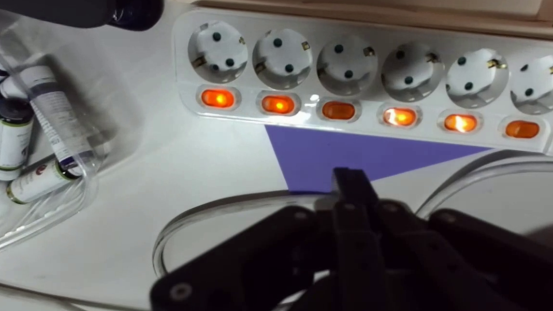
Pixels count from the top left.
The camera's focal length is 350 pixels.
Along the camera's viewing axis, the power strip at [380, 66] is 0.228 metres out.
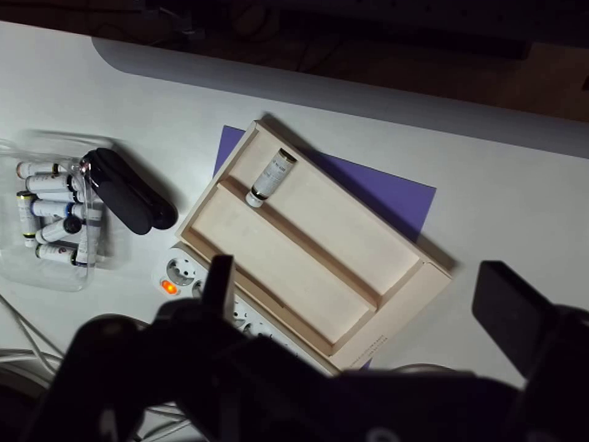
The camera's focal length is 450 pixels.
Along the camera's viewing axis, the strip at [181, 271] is 0.581 metres out.
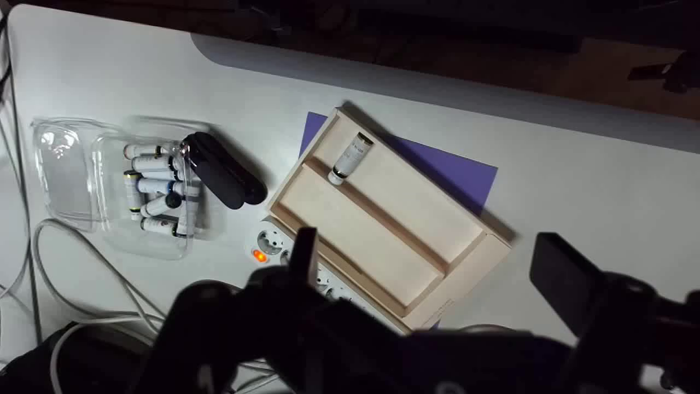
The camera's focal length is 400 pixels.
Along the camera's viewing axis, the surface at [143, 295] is 0.711 metres out.
